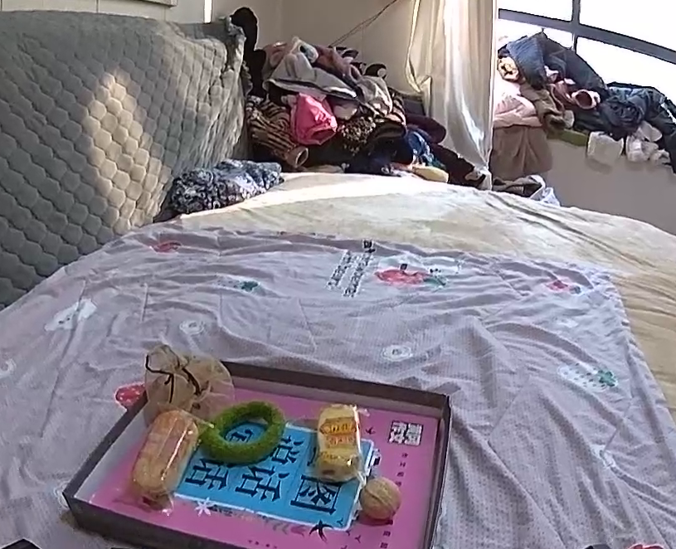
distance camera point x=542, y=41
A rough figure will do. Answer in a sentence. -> The distance from the camera to point x=542, y=41 is 276 centimeters.
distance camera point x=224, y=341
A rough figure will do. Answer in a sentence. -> The distance from the camera to point x=224, y=341 is 62 centimeters.
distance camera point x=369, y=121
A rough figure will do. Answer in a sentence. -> The distance from the camera to point x=369, y=121 is 196 centimeters.
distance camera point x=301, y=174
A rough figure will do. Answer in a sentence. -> The distance from the camera to point x=301, y=174 is 177 centimeters.
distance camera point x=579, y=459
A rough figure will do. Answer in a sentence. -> The distance from the camera to point x=579, y=459 is 43 centimeters.
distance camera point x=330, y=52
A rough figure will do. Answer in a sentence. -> The distance from the camera to point x=330, y=52 is 212 centimeters.
